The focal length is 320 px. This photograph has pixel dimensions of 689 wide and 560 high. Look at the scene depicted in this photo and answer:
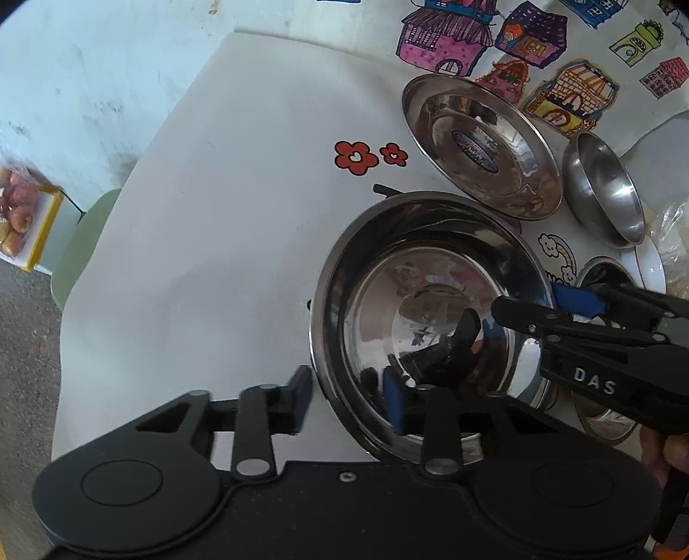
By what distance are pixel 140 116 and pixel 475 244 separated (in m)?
0.484

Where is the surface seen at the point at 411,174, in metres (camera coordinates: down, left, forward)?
(-0.089, -0.048, 0.231)

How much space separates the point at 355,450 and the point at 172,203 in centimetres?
20.3

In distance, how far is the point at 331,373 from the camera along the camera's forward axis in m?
0.148

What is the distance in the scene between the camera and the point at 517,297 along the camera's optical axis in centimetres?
19.2

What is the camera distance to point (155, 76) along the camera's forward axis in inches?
10.93

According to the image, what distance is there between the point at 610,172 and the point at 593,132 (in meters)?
0.047

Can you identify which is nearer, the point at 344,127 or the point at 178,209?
the point at 178,209

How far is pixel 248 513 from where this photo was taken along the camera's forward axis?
0.148 feet

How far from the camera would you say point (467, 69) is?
0.760 feet

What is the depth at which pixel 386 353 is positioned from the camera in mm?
176

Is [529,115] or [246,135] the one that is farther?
[529,115]

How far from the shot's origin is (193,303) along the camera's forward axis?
0.181 metres

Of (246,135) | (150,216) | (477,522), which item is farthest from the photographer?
(246,135)

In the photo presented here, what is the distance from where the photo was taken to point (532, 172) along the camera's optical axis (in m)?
0.244

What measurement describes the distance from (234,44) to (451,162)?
229mm

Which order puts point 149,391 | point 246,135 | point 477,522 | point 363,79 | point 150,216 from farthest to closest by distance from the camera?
point 363,79 → point 246,135 → point 150,216 → point 149,391 → point 477,522

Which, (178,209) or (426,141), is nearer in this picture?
(178,209)

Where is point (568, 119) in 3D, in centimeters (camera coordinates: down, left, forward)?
(-17.8, -22.9, 23.7)

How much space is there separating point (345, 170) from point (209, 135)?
0.351ft

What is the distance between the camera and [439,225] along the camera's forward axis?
0.618ft

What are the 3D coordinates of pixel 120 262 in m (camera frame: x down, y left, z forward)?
(-0.019, 0.152, 0.174)

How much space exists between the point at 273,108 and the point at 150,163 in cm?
10.4
